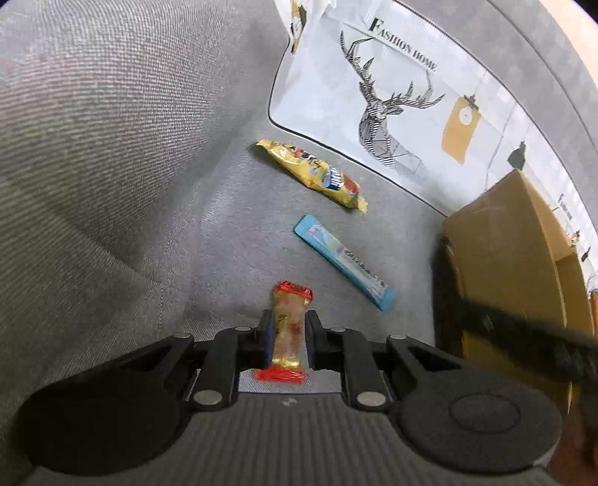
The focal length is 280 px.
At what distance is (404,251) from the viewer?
0.930 ft

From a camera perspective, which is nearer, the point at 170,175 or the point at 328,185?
the point at 170,175

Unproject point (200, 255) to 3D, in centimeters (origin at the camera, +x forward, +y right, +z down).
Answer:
(19.2, -6.6, 0.4)

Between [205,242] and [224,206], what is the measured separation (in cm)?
3.7

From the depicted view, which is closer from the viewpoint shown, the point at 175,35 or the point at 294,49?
the point at 175,35

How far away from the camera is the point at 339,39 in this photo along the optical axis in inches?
12.52

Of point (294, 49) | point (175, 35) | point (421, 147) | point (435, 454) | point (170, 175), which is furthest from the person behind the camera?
point (421, 147)

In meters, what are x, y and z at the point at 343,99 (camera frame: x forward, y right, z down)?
(0.343, 0.071, -0.210)

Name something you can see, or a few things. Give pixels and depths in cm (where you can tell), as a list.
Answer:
- deer-print cushion (378,101): 35.6 cm
- grey fabric sofa seat (209,239): 20.0 cm
- red-ended clear-wrapped candy bar (289,329)

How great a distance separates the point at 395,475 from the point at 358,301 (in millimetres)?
198

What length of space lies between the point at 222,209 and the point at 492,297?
27.7cm

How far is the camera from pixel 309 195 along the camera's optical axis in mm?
259

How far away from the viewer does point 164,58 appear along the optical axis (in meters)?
0.064

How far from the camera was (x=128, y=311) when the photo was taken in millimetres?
95

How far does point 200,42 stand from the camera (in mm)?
78

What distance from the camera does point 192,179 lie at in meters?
0.137

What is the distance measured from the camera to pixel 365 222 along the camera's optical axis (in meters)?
0.275
